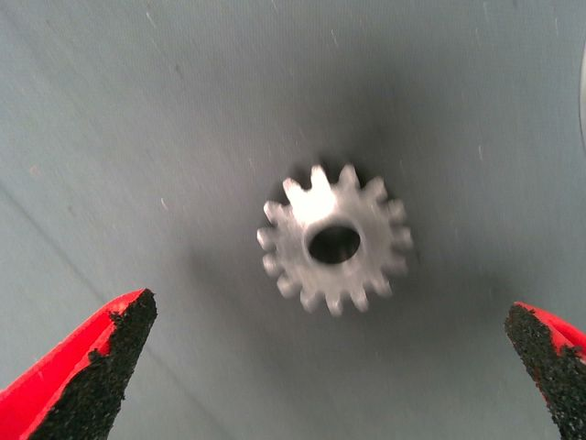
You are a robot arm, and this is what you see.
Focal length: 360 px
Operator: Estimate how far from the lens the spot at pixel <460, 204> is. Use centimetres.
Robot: Looks like 11.5 centimetres.
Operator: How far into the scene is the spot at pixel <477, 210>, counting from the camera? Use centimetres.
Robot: Roughly 11.5 centimetres.
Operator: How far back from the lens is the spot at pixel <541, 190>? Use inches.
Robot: Approximately 4.4 inches.
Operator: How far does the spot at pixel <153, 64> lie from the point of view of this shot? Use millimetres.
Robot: That's 104 millimetres.
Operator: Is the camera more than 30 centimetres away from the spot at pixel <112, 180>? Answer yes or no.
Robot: No.
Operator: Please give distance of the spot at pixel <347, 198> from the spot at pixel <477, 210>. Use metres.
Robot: ~0.053 metres
